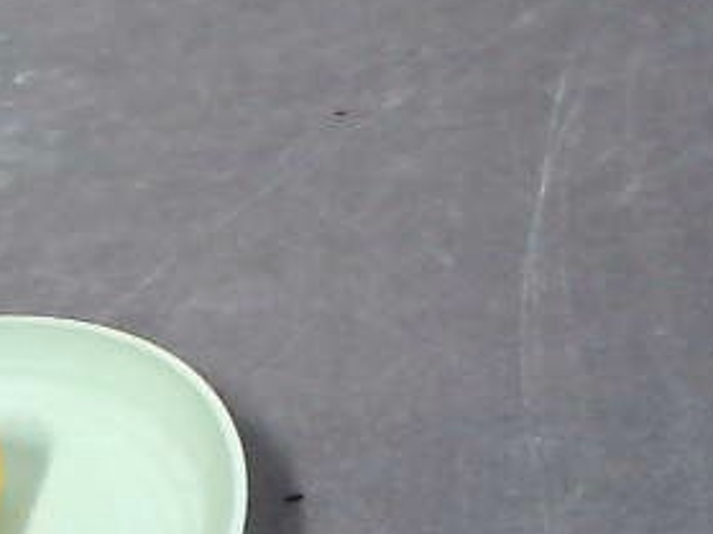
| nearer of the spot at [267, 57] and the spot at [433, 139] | the spot at [433, 139] |
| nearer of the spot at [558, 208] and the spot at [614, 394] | the spot at [614, 394] |
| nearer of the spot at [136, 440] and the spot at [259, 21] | the spot at [136, 440] |
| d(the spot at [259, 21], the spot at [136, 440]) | 35.8 cm |
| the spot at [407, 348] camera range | 35.9 cm |
